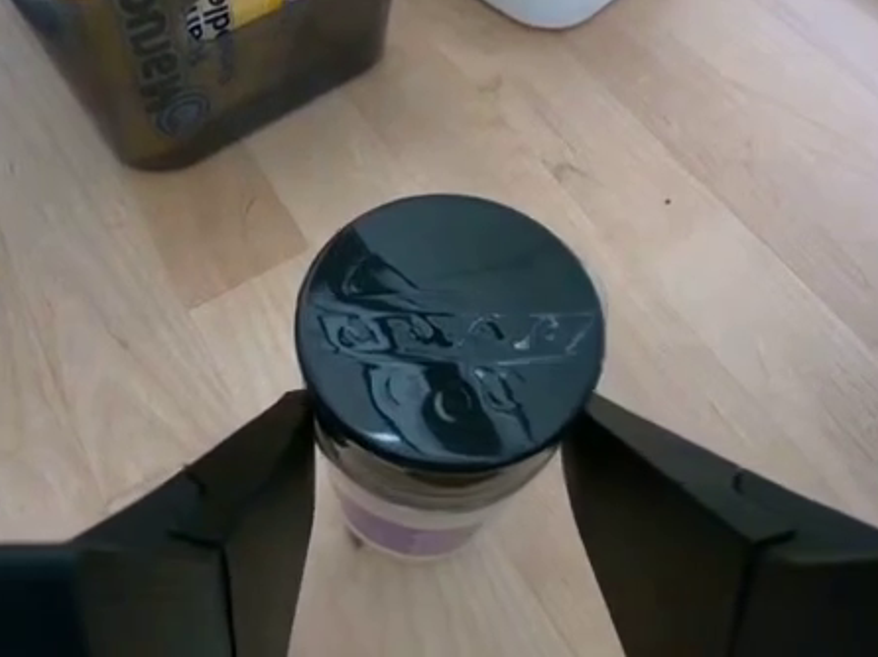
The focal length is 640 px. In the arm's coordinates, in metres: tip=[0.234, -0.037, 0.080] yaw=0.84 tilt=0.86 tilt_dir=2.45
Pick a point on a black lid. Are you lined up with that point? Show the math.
Black lid: at (447, 331)
Where the gripper would land if it went straight down: (436, 414)
Offset right in the picture ≈ 0.000 m
Offset up in the picture ≈ 0.003 m
Picture right, in the arm's axes = (cos(yaw), sin(yaw)) = (cos(0.84), sin(0.84)) = (0.667, 0.745)
Picture up, in the arm's axes = (-sin(yaw), cos(yaw)) = (-0.745, 0.667)
Move = offset right · picture right + offset up · picture up = 0.000 · (0.667, 0.745) + 0.003 · (-0.745, 0.667) = (-0.002, 0.002) m
Target = tip + move = (0.234, -0.037) + (-0.002, 0.002) = (0.232, -0.035) m
Length of the move = √((-0.002)² + 0.002²) = 0.003 m
Lined up (within 0.02 m)? 0.003 < 0.02, so yes
